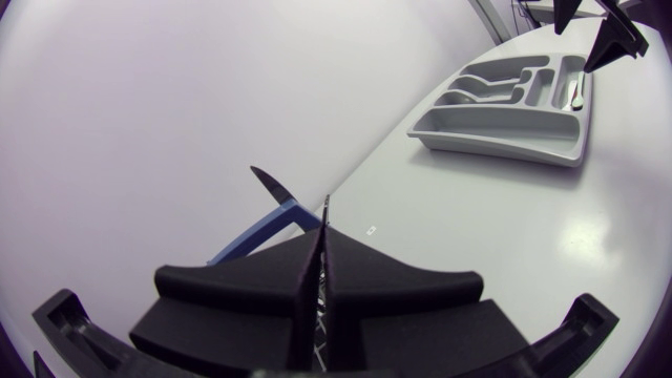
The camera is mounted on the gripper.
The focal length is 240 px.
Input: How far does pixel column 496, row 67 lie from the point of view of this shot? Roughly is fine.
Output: 42 cm
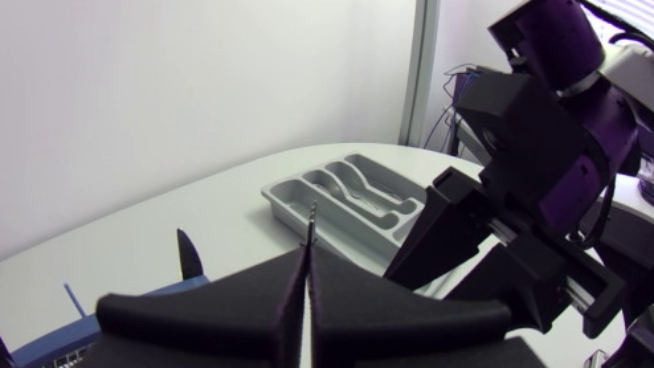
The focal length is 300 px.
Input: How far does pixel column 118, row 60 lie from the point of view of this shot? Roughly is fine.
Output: 44 cm
